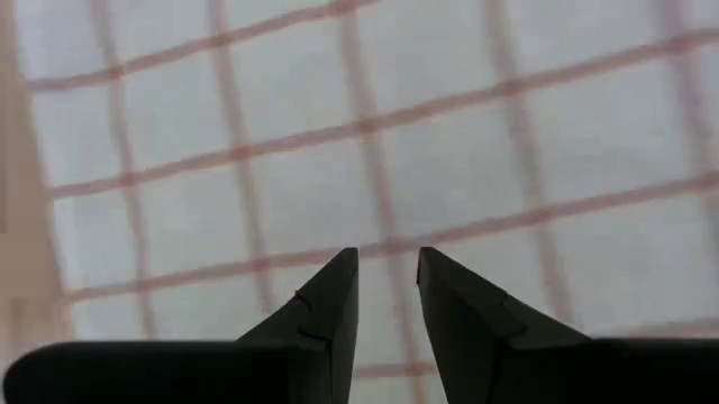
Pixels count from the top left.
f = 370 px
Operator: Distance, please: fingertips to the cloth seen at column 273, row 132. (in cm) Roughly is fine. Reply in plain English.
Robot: Estimated at 11 centimetres.
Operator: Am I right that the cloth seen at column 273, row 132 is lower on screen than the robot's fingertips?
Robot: No.
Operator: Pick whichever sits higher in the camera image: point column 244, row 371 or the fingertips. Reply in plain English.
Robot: The fingertips are higher in the camera image.
